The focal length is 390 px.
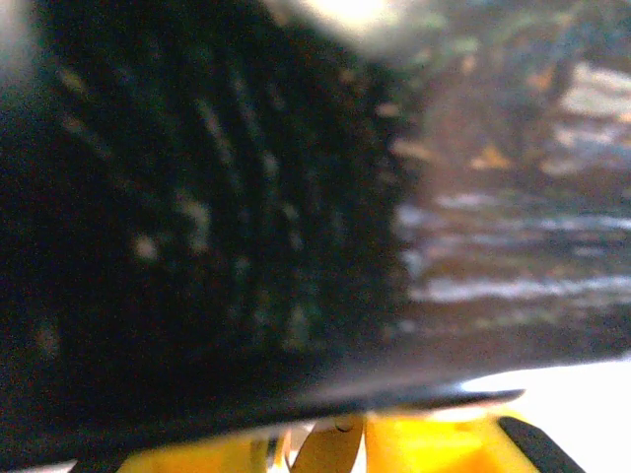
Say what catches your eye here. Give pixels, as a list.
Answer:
- dark box (197, 246)

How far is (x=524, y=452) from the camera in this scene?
5.5 cm

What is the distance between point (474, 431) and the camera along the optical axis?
6.2 centimetres

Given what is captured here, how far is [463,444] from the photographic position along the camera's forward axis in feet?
0.193
